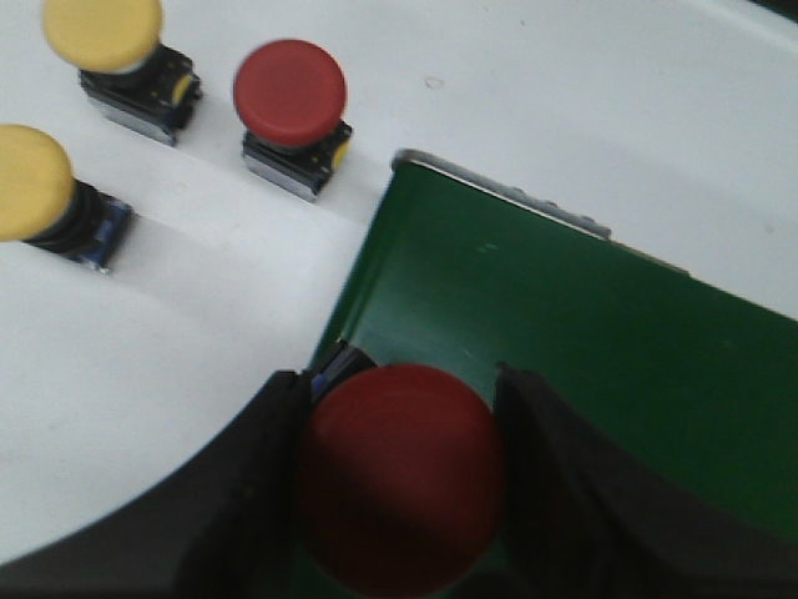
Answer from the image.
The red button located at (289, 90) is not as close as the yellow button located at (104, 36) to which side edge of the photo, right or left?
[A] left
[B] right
[A]
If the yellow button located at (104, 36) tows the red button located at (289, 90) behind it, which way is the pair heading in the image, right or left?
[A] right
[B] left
[B]
